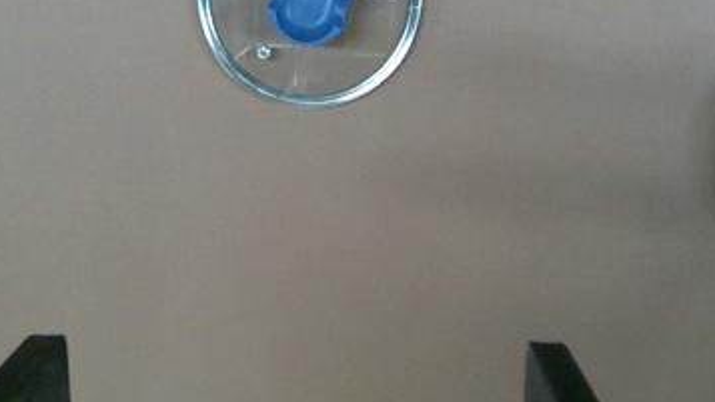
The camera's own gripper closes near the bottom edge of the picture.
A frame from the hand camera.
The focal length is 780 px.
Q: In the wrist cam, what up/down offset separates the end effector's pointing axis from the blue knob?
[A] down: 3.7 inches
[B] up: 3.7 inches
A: [B]
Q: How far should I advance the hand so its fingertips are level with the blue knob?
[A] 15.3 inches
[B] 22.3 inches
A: [A]
